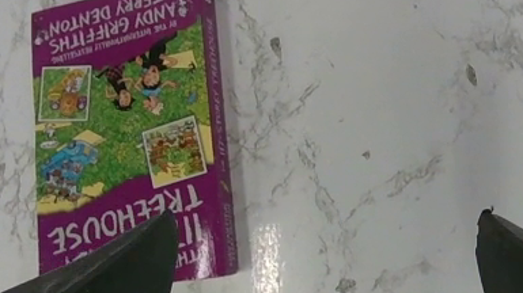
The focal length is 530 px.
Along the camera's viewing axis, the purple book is 34.8cm out.
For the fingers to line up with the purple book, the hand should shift 12.9cm left.
